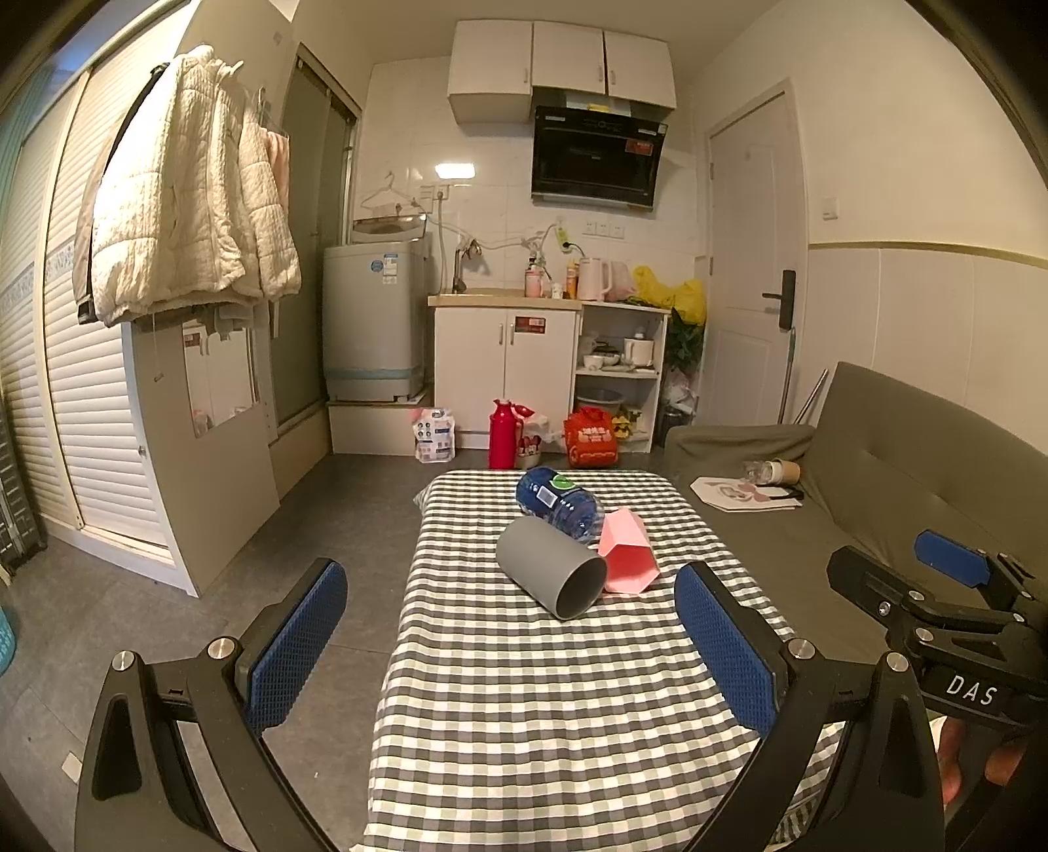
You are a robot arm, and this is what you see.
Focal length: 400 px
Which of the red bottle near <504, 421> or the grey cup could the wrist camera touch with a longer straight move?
the red bottle
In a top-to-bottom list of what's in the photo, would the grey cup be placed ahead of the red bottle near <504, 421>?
no
